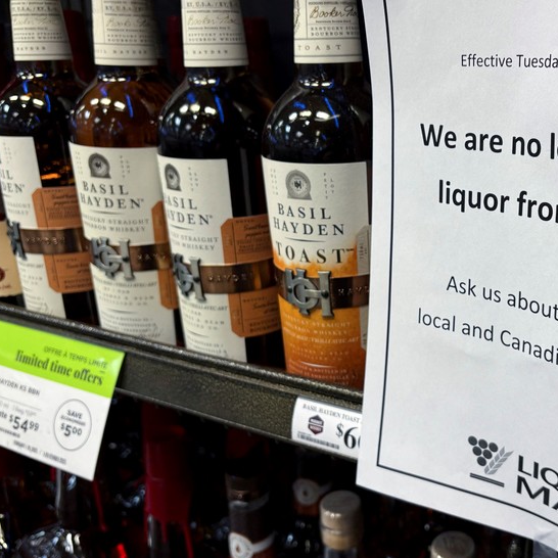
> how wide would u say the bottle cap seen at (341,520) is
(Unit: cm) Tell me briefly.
The physical width of the bottle cap seen at (341,520) comes out to 2.6 centimetres.
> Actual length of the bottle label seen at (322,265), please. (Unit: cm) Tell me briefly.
Measured along its longest side, the bottle label seen at (322,265) is about 12.1 centimetres.
